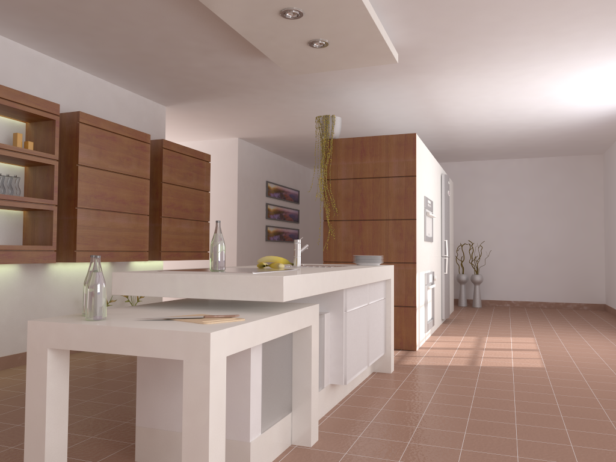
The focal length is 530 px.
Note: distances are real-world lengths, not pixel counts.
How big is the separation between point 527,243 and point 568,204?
0.89m

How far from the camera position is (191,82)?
506 cm

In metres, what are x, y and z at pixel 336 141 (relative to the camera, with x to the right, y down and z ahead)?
(0.28, -0.88, 5.19)

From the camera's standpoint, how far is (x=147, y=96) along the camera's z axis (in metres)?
5.54

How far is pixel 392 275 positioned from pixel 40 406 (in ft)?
8.84

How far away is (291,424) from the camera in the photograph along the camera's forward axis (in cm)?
247

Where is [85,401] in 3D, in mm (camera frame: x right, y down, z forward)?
(-1319, 1009, 3158)

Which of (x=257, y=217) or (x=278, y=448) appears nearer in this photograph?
(x=278, y=448)

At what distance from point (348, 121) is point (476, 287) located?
13.0 ft

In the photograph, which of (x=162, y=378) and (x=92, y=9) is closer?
(x=162, y=378)

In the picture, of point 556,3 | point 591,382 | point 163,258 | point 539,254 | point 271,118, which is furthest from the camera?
point 539,254

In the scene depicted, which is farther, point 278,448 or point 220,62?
point 220,62

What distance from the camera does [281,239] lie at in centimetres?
893

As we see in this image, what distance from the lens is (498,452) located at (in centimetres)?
239

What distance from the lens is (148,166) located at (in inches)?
199

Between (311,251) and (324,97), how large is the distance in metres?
5.06

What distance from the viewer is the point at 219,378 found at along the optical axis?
5.49 ft

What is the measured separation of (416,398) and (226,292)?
1690 mm

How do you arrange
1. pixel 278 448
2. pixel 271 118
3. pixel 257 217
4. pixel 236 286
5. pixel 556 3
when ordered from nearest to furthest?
pixel 236 286, pixel 278 448, pixel 556 3, pixel 271 118, pixel 257 217

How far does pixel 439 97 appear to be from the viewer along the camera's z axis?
18.1ft

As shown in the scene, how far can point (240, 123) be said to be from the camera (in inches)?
263

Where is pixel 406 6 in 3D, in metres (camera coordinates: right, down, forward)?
(0.64, -1.46, 3.48)

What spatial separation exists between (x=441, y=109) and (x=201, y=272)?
4.41 metres
